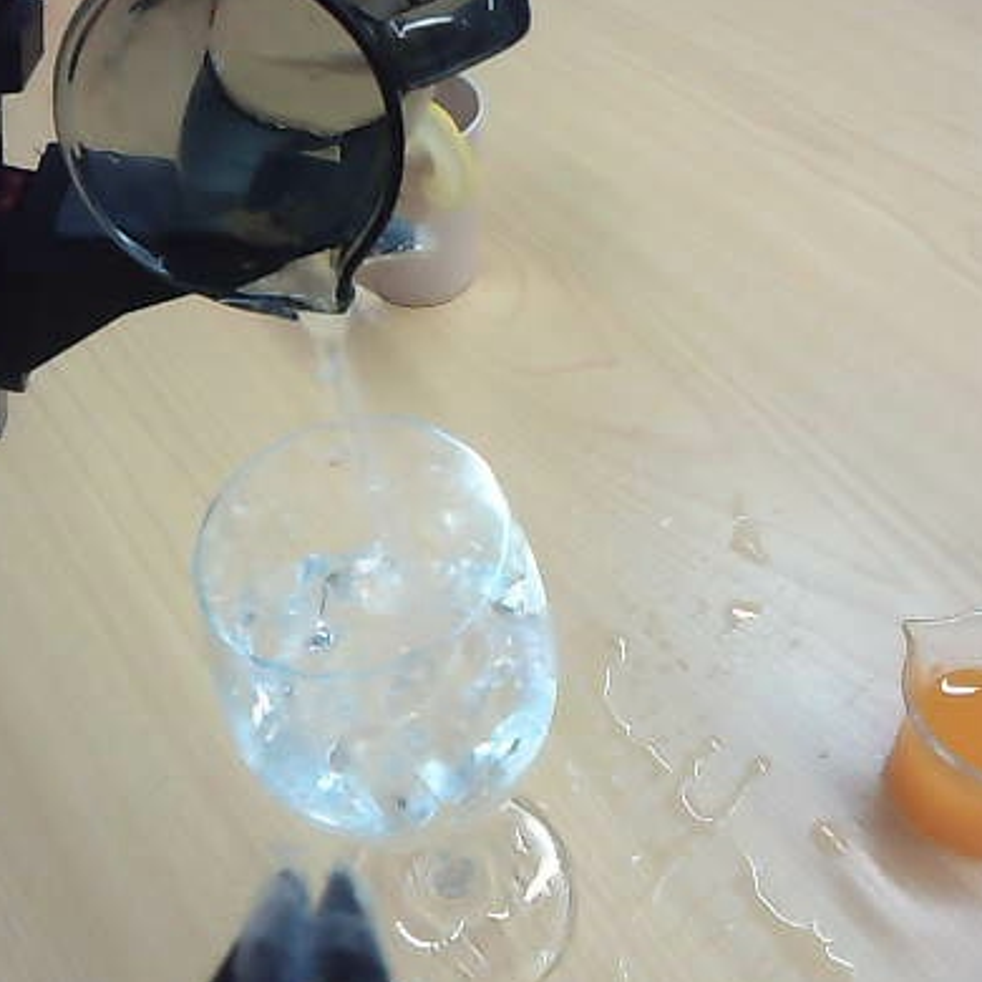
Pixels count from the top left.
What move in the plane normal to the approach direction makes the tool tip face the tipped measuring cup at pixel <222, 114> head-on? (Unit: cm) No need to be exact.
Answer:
Depth aside, aligning with the tipped measuring cup at pixel <222, 114> needs a move of 3 cm to the left and 3 cm up.
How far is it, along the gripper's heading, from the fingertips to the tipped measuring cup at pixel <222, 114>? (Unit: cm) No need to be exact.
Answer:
Along where the gripper points, the separation between its tips and the tipped measuring cup at pixel <222, 114> is 14 cm.
